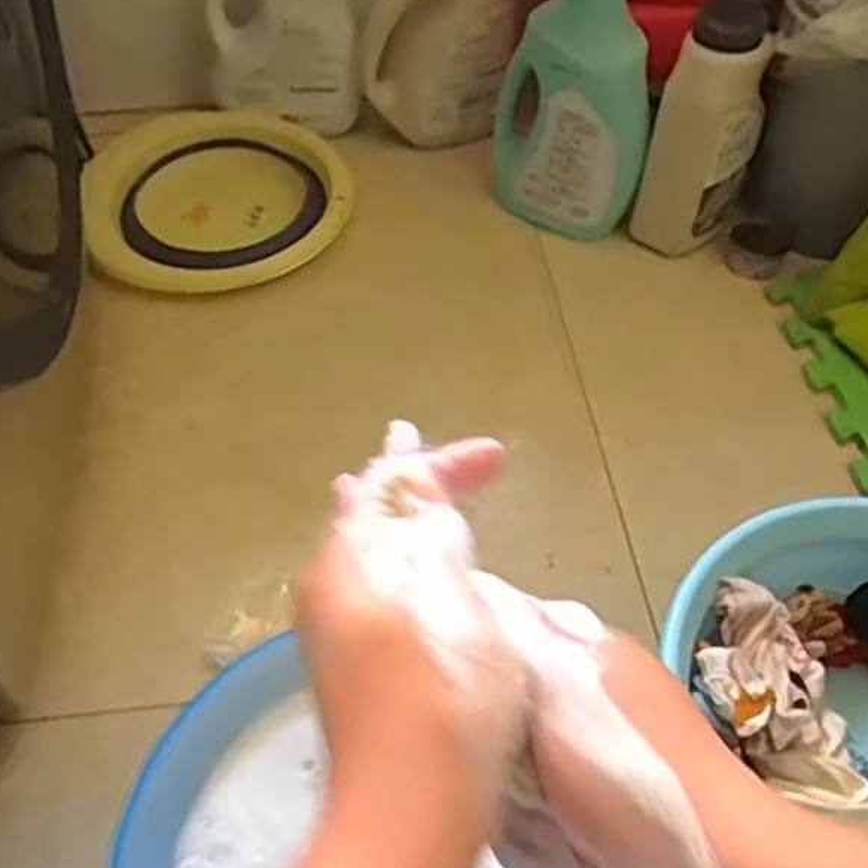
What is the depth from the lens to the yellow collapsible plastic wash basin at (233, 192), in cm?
108.1
